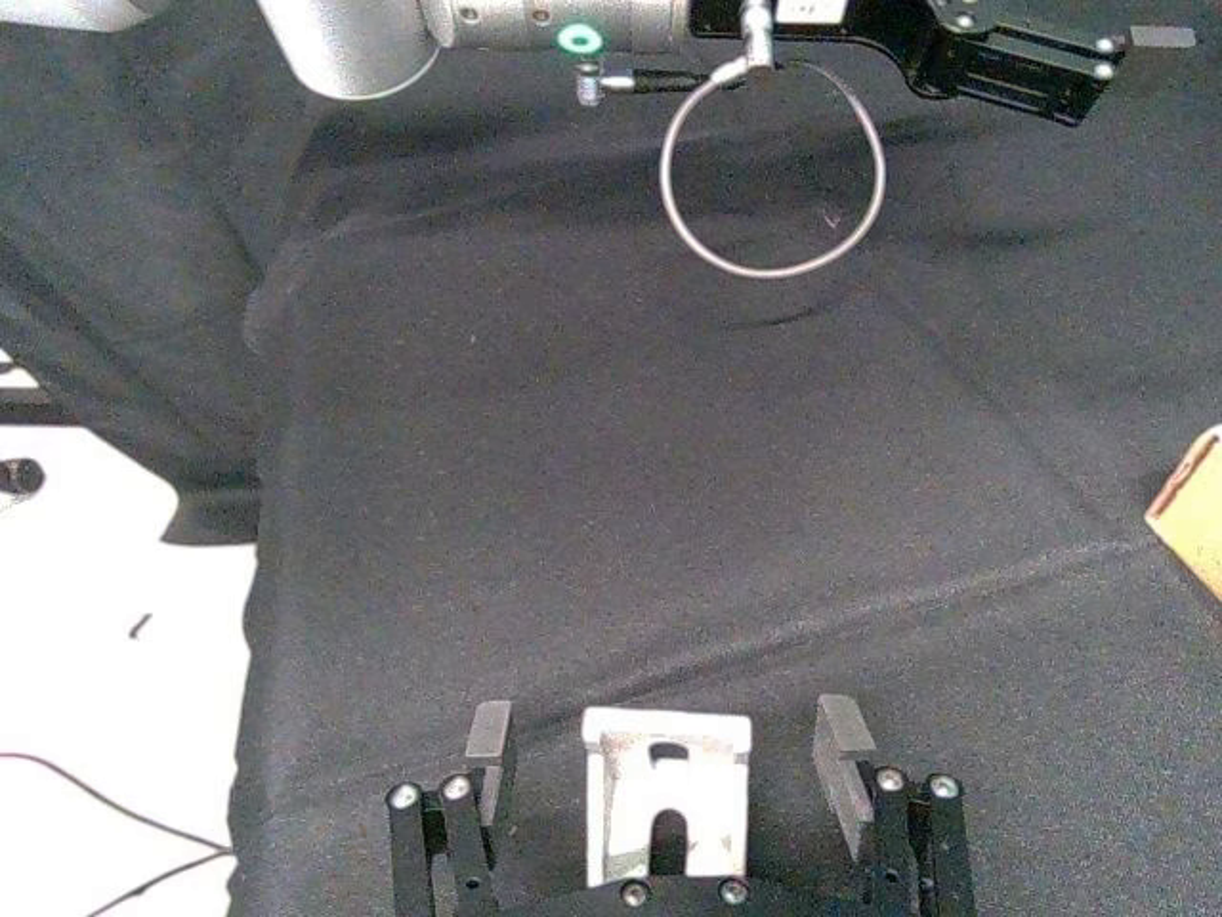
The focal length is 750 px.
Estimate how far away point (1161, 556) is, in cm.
21.8
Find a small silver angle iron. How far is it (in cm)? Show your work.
Position in the image: (663, 780)
Edge pixels: (587, 797), (747, 797)
Apparent size = 747 - 587 = 160 px
Actual size ≈ 3.5 cm
Depth = focal length * actual size / apparent size = 750 * 3.5 / 160 = 16.4 cm
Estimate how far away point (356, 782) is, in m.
0.198
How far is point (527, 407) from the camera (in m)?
0.278
